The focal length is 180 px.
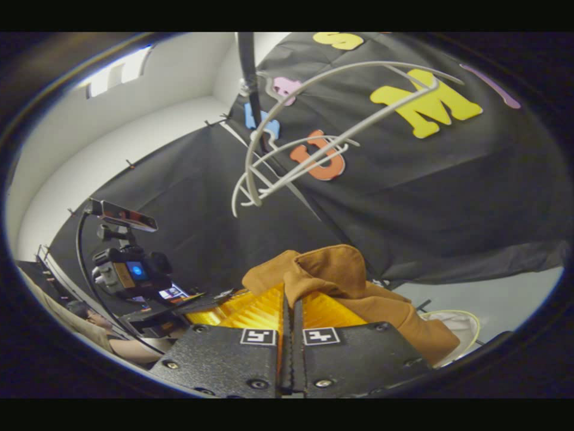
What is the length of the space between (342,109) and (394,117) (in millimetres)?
225

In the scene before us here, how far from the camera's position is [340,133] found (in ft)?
2.242

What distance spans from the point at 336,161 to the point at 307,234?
0.508m

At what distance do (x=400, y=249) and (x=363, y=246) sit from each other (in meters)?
0.231

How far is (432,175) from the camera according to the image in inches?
21.84

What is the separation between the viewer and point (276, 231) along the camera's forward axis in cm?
112.7

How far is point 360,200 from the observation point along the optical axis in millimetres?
828

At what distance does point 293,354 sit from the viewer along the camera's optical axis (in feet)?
0.183

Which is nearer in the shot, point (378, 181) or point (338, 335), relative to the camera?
point (338, 335)

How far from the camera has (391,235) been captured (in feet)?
2.770

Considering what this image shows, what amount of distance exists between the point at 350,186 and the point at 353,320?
2.685ft

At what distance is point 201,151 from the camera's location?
3.407 feet

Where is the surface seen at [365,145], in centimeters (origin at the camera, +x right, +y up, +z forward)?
(33.3, 34.8, 66.5)

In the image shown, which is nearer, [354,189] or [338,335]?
[338,335]

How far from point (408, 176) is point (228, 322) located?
83.8cm

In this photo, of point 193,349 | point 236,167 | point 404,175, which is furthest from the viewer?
point 236,167

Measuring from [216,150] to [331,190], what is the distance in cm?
74.0

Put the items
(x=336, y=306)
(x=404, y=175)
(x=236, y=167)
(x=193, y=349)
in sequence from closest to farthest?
(x=193, y=349), (x=336, y=306), (x=404, y=175), (x=236, y=167)

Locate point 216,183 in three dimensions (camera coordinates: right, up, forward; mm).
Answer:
(-470, 249, 1126)

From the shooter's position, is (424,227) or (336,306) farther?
(424,227)

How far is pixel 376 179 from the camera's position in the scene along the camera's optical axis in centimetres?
73.4

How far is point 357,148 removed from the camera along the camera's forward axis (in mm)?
689

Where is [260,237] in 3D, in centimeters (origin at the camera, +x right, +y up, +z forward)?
(-17.2, -16.2, 118.5)
